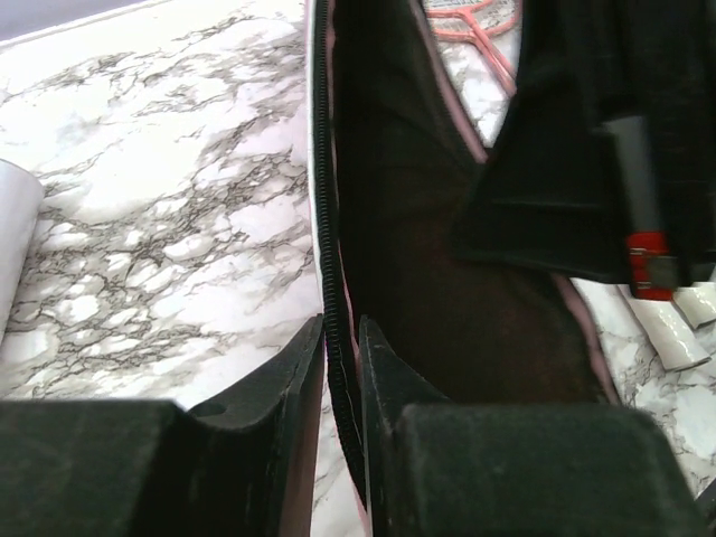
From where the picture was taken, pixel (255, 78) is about 0.47 m away.
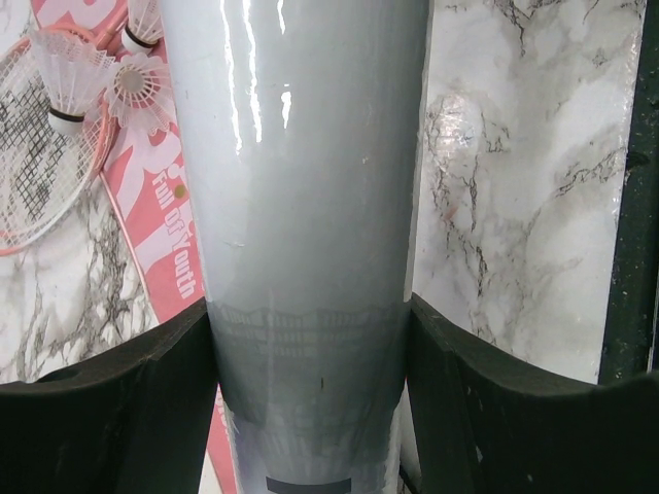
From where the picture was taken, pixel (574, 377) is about 0.22 m away.
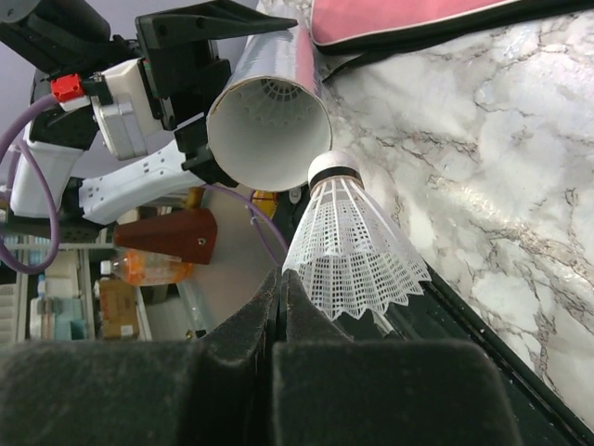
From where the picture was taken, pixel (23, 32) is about 0.29 m away.
